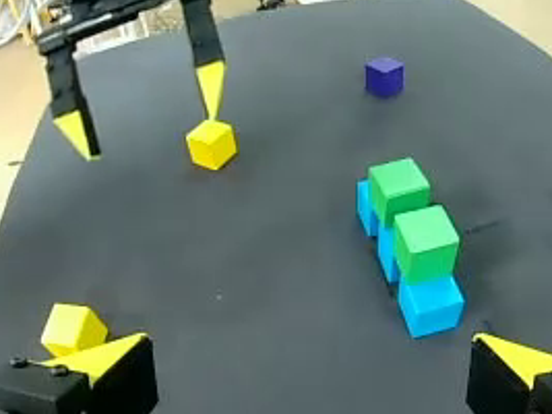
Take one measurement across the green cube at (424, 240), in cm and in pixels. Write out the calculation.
True span ≈ 4.0 cm
Edges: (417, 209), (434, 278)
Span in the image = √((434 − 417)² + (278 − 209)²) = 71 px
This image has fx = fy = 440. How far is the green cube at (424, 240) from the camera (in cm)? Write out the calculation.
Depth = focal length × true span / span in the image = 440 × 4.0 / 71 = 24.8 cm
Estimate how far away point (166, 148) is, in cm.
41.2
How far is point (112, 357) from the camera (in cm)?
8.5
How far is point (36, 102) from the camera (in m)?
2.08
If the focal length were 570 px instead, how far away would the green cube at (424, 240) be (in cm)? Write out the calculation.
Depth = focal length × true span / span in the image = 570 × 4.0 / 71 = 32.1 cm
